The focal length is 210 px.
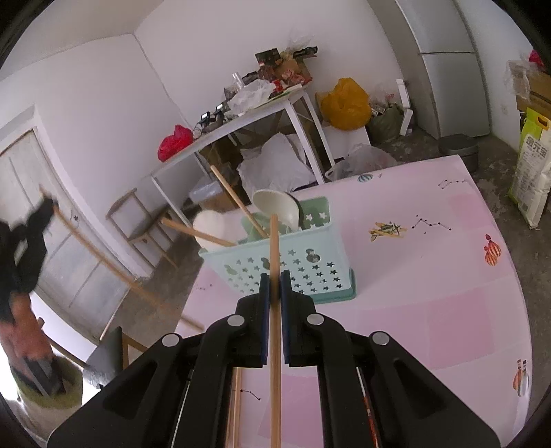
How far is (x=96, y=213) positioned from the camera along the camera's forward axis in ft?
4.338

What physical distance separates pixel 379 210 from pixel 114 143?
219.7 centimetres

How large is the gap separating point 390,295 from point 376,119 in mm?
1697

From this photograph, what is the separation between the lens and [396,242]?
0.310m

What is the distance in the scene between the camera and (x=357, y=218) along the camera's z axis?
0.400m

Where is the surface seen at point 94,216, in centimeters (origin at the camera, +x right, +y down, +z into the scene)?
(-151.6, -9.1, 131.3)

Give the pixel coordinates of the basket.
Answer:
(293, 269)

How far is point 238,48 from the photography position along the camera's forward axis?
1568 mm

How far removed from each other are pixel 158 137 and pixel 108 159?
70.3 centimetres

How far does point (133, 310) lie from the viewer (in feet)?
4.561

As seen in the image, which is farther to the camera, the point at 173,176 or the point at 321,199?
the point at 173,176

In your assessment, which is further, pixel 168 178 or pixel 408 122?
pixel 168 178

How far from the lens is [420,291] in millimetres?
229

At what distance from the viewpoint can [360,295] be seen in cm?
27.7

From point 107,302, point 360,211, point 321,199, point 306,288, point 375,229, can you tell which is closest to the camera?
point 321,199

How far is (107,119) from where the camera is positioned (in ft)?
4.563

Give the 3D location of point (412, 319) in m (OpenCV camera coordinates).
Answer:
(0.177, 0.118, 0.208)

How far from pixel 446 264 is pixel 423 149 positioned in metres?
1.567
